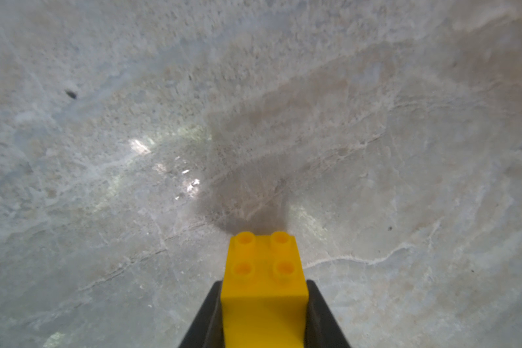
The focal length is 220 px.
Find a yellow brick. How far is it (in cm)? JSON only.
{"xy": [264, 288], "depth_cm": 8.0}
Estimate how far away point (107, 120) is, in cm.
9.5
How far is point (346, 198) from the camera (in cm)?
11.5
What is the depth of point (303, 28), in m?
0.089
